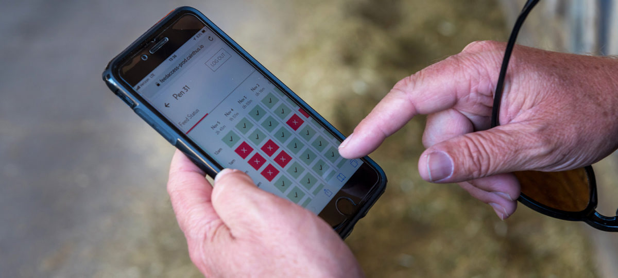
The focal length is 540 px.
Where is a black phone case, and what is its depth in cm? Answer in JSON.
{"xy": [194, 148], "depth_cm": 24.3}
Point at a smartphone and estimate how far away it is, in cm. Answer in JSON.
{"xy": [239, 118], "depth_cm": 26.1}
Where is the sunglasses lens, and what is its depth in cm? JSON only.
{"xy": [557, 188], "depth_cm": 27.9}
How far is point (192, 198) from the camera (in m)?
0.24
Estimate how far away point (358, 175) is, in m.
0.27
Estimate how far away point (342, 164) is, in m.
0.27
